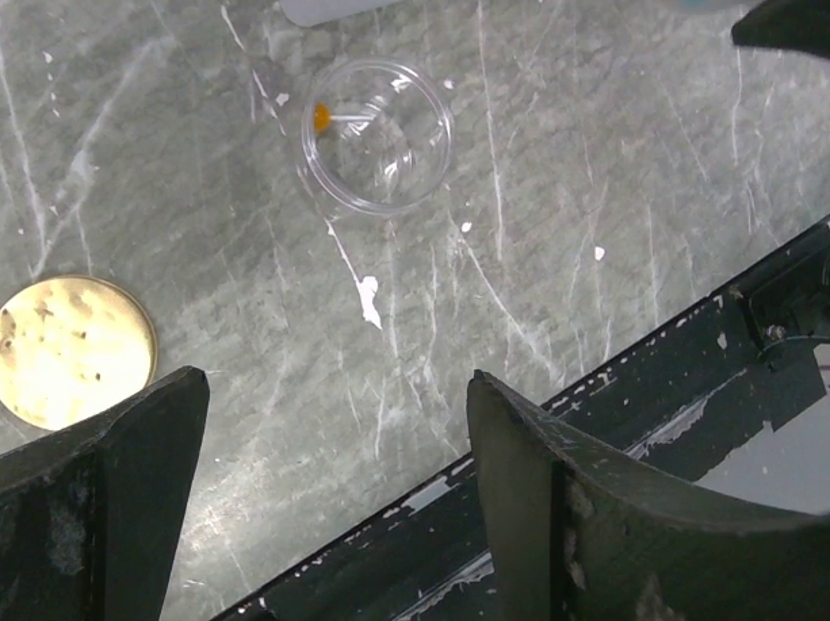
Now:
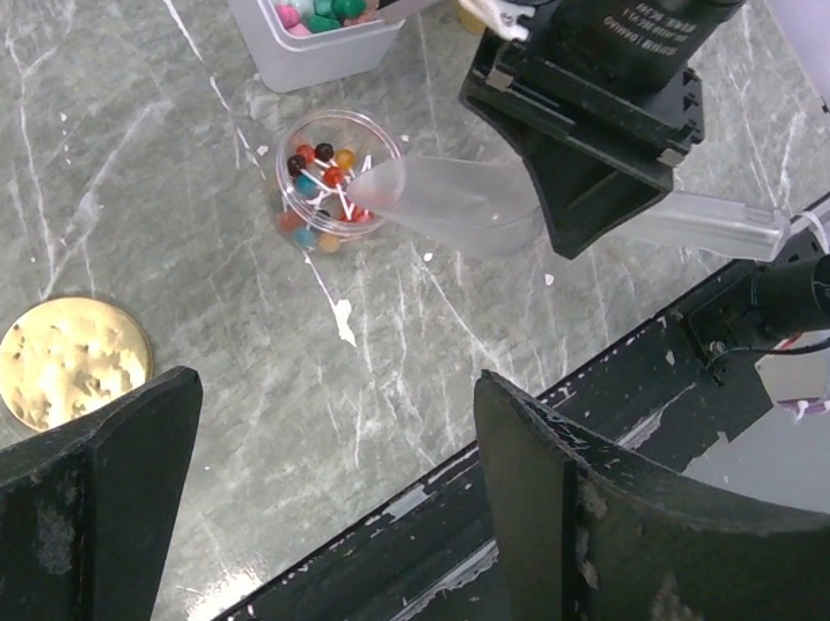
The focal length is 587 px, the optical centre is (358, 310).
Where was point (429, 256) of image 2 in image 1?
[468, 226]
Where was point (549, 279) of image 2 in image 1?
[599, 253]
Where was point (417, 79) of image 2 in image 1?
[467, 9]
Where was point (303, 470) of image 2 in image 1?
[320, 461]
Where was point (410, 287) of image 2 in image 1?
[445, 262]
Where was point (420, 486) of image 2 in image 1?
[442, 478]
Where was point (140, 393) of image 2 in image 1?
on the gripper
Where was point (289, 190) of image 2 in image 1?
[312, 153]
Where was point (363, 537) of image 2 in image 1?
[380, 530]
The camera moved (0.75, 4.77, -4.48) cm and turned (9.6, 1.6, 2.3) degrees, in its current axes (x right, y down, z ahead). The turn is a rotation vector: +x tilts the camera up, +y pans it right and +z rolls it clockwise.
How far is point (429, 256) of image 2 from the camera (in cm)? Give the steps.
Match in image 1: (468, 226)
Lens distortion: small
Without the rotation = (468, 226) rotated by (-9.6, -1.6, -2.3) degrees = (449, 321)
Parallax in y = 321 − 256 = 65 px
Pixels from centre = 321 − 310 = 11 px
Depth = (focal length × move down − pixels from centre × move ahead) / parallax = (587 × 4.77 − 11 × (-4.48)) / 65 = (2799.99 − (-49.28)) / 65 = 2849.27 / 65 = 43.8 cm
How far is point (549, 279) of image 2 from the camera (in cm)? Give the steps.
Match in image 1: (599, 253)
Lens distortion: small
Without the rotation = (599, 253) rotated by (-9.6, -1.6, -2.3) degrees = (579, 342)
Parallax in y = 342 − 279 = 63 px
Pixels from centre = 342 − 310 = 32 px
Depth = (focal length × move down − pixels from centre × move ahead) / parallax = (587 × 4.77 − 32 × (-4.48)) / 63 = (2799.99 − (-143.36)) / 63 = 2943.35 / 63 = 46.7 cm
